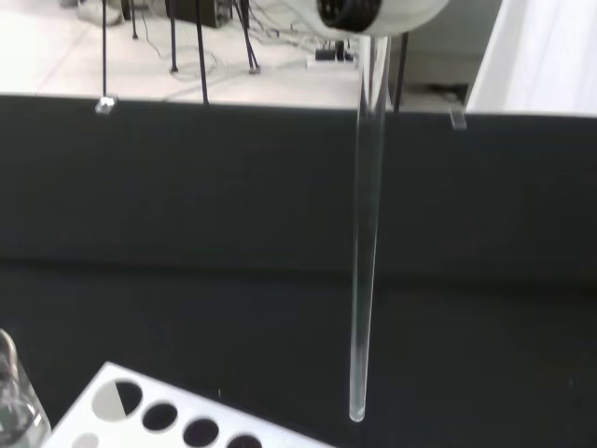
<question>The spot at (312, 266) or the spot at (299, 143): which one is nearer the camera?</question>
<answer>The spot at (312, 266)</answer>
<question>how far away is the spot at (456, 238) from the camera in this shot</question>
<answer>About 24.4 inches</answer>
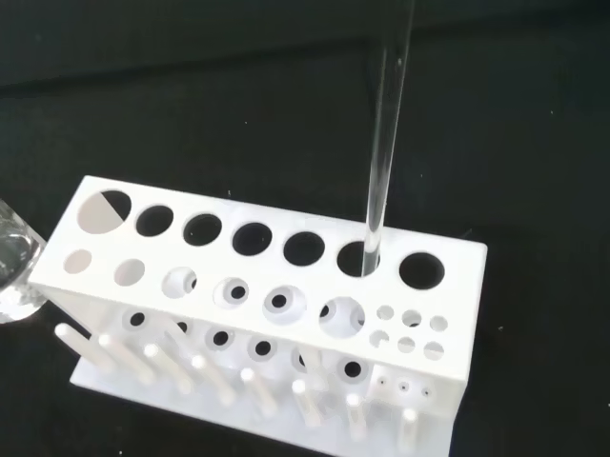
<question>The spot at (428, 410) or the spot at (497, 258): which one is nearer the camera?</question>
<answer>The spot at (428, 410)</answer>
<question>how far away is the white plastic test tube rack at (256, 285) from the camera in this shot</question>
<answer>About 11.4 inches</answer>
